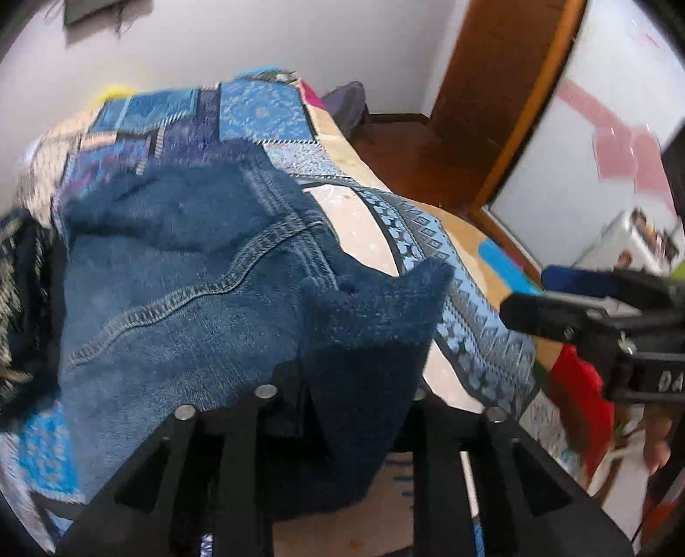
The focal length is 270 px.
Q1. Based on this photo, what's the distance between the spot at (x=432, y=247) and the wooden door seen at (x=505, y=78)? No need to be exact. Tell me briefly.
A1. roughly 71 inches

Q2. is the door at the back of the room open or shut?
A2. it's open

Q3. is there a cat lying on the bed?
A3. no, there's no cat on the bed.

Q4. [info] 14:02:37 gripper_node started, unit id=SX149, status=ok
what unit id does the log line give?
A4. SX149

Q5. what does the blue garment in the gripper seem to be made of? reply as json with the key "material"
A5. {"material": "denim"}

